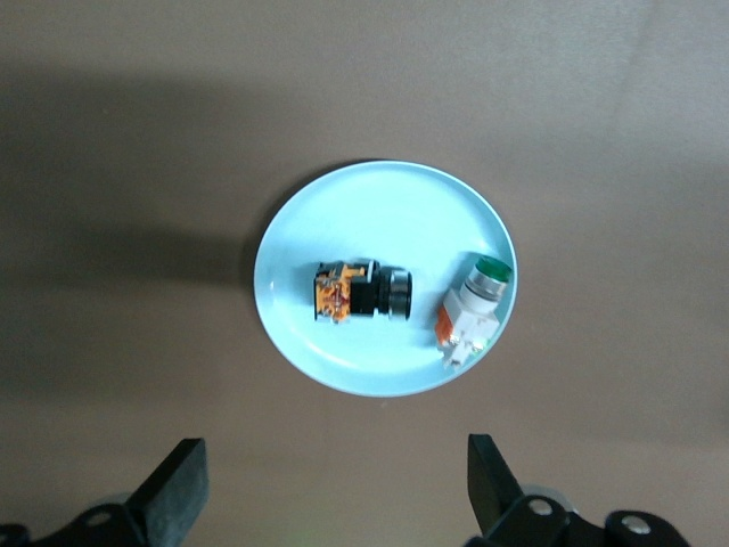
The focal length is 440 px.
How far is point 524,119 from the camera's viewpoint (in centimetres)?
27.9

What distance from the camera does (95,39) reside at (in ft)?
0.836

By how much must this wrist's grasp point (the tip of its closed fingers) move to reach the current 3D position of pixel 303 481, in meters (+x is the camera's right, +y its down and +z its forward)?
(-0.052, 0.133, 0.258)

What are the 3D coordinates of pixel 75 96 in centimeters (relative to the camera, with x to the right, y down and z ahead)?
(-18.0, -11.2, 26.8)

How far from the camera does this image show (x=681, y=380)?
0.375m

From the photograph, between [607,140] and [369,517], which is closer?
[607,140]

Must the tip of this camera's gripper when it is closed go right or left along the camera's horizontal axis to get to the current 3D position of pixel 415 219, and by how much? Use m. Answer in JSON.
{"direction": "right", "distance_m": 0.043}

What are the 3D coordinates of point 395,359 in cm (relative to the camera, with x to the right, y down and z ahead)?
(2.2, 6.6, 35.9)

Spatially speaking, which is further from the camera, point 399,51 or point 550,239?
point 550,239

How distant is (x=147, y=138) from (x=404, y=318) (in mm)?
206

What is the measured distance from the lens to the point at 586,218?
309 mm

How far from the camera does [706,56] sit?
0.866 ft

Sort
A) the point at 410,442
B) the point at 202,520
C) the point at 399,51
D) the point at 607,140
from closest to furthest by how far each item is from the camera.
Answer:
the point at 399,51, the point at 607,140, the point at 410,442, the point at 202,520

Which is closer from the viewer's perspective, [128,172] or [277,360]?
[128,172]

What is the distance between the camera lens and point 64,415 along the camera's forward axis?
0.381 meters

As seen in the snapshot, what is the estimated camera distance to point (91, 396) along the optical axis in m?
0.372

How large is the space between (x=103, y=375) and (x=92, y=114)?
0.687 ft

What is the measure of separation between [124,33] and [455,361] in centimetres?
29.5

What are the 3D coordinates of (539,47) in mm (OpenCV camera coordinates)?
(102, -137, 261)

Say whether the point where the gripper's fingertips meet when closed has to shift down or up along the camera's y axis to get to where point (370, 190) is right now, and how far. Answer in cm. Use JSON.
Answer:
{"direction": "up", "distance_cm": 12.1}

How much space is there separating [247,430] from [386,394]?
0.136 meters

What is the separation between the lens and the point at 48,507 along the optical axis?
1.420 ft

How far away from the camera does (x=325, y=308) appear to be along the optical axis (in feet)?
0.992

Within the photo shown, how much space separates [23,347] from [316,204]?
0.267m

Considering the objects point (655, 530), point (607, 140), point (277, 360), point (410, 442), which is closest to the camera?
point (655, 530)

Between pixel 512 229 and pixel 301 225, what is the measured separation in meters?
0.148

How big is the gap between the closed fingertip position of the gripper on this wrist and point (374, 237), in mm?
174
